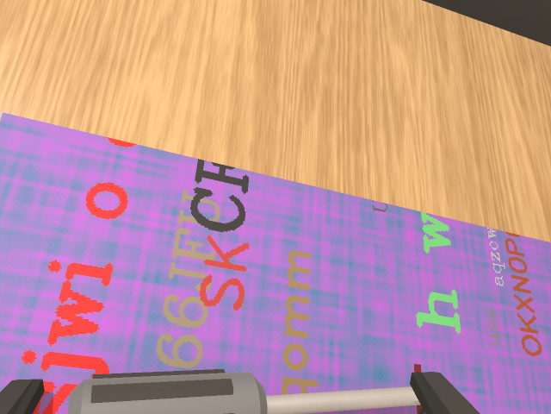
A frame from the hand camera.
Q1. Estimate depth: the screwdriver at x=216, y=395. In m, please. Roughly is fine.
A1. Estimated at 0.12 m.

Q2. When you look at this photo, can you tell me which of the two, point x=337, y=187 or point x=5, y=241, is positioned farther away from the camera that took it?
A2. That would be point x=337, y=187.

Q3. What depth does the camera see point x=465, y=85 at in m? Roughly is fine.
A3. Close to 0.24 m.

Q4. Depth of point x=358, y=291 from the viewer in m? Roughly is fine.
A4. Point x=358, y=291 sits about 0.17 m away.

Q5. Taking depth into account, what's the distance between point x=337, y=187 and the screwdriver at x=216, y=395 in m? Roughly is fine.
A5. I'd say 0.09 m.

Q6. How far does point x=529, y=311 lie from the point of view of this shot in m? Roughly is fine.
A6. Roughly 0.19 m from the viewpoint.

